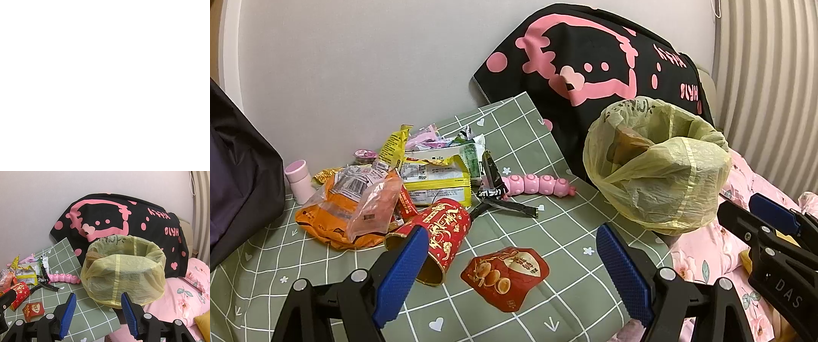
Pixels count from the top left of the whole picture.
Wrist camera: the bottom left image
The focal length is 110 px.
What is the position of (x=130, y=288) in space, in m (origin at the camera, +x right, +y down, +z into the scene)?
(0.054, 0.065, 0.216)

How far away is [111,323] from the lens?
22.6 cm

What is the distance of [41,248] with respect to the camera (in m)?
0.47

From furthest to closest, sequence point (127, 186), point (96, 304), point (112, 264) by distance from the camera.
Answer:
point (127, 186), point (96, 304), point (112, 264)

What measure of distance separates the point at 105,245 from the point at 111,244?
0.77 inches

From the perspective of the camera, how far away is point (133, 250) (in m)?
0.36

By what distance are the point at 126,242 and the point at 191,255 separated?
1.35 metres

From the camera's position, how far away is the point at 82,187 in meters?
0.47

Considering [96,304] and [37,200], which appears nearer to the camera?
[96,304]

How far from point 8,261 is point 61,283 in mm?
342

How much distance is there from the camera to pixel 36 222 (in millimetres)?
419

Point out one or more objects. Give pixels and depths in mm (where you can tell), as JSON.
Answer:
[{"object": "yellow bag", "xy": [125, 273], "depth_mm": 212}, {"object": "black blanket", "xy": [116, 220], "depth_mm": 468}, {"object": "pink bed", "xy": [195, 290]}]

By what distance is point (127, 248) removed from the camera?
1.188 feet

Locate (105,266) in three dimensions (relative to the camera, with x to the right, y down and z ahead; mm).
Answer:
(1, 21, 225)

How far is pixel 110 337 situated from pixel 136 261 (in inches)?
11.57

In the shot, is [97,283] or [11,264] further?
[11,264]

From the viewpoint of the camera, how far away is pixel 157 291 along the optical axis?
0.809ft

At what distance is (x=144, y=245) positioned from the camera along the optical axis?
34.0cm
